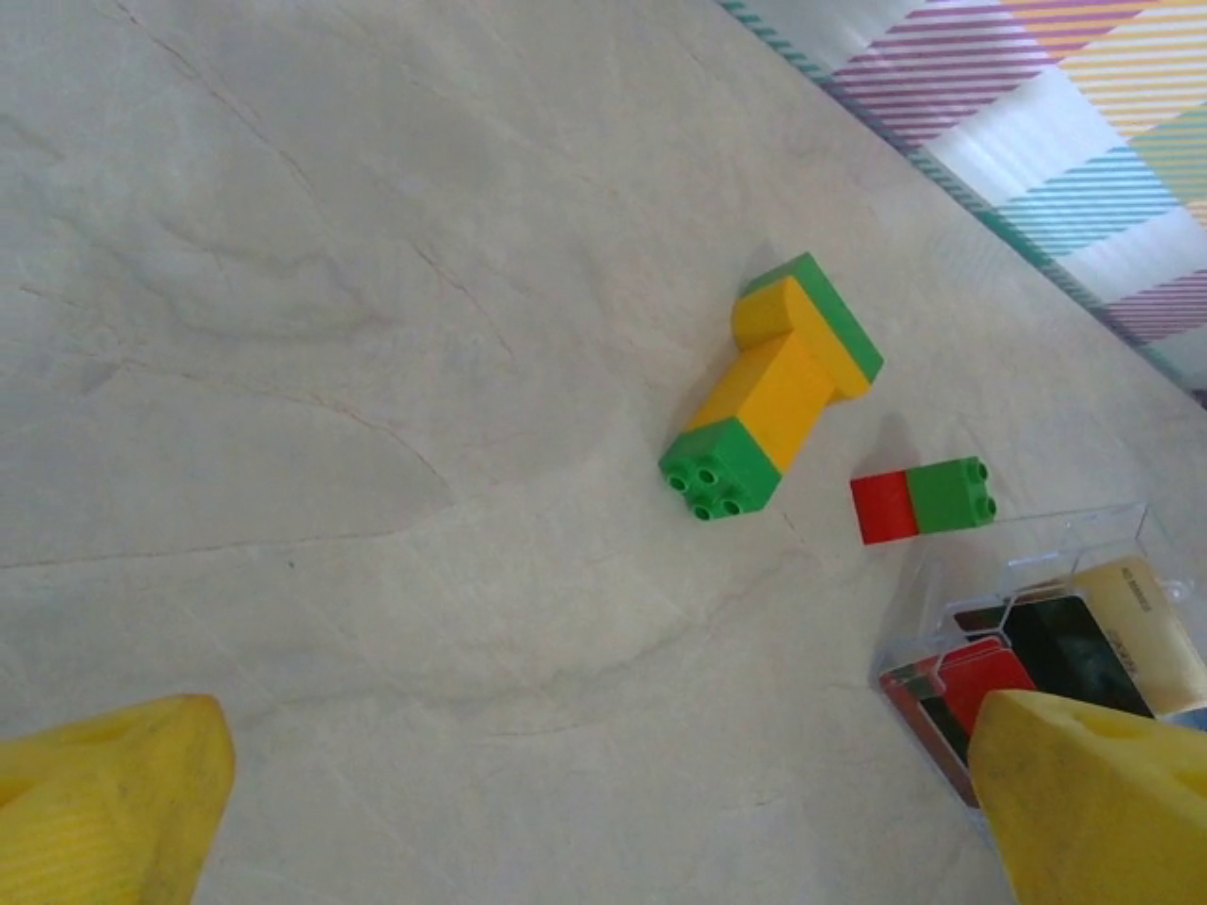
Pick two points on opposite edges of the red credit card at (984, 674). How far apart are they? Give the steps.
Physical size ≈ 3.8 cm
Edges: (946, 706), (1012, 652)
Size in pixels = √((1012 − 946)² + (706 − 652)²) = 85 px
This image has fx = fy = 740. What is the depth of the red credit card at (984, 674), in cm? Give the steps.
Depth = focal length × physical size / size in pixels = 740 × 3.8 / 85 = 33.1 cm
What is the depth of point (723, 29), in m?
0.38
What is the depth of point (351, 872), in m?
0.20
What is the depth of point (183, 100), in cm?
21.6
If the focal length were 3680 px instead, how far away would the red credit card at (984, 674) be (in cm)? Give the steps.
Depth = focal length × physical size / size in pixels = 3680 × 3.8 / 85 = 164.5 cm
